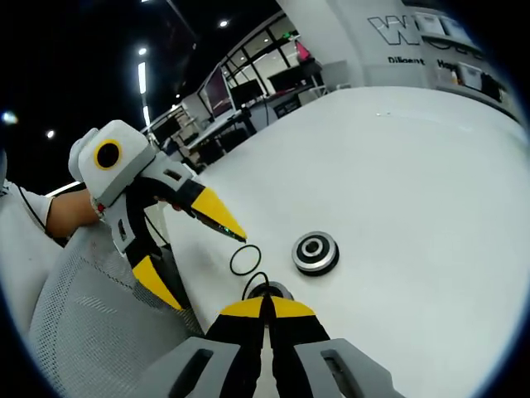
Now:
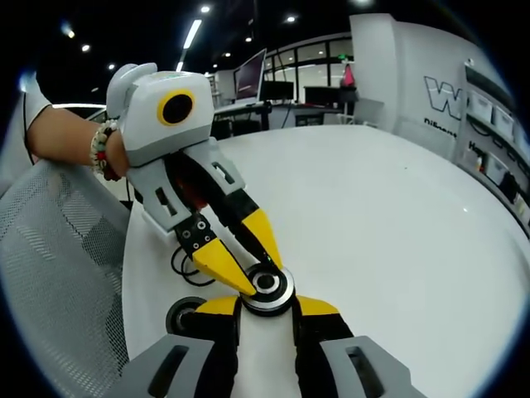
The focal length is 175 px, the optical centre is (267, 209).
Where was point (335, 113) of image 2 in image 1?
[307, 89]
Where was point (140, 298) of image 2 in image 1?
[212, 309]
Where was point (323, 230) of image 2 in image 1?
[337, 193]
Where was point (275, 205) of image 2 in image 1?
[291, 191]
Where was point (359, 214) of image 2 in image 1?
[361, 169]
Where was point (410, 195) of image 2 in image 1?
[399, 135]
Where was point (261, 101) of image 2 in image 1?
[238, 110]
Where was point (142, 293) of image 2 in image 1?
[213, 305]
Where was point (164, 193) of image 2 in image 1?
moved
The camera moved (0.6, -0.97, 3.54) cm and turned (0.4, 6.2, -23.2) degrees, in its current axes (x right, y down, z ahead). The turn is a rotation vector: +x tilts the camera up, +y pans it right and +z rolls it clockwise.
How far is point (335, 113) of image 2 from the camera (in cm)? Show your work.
Same point in image 1: (307, 89)
Lens distortion: too large to triangulate
Depth by eye: about 198.2 cm
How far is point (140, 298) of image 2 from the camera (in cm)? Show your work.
Same point in image 1: (212, 309)
Lens distortion: too large to triangulate
Depth by eye: about 12.0 cm
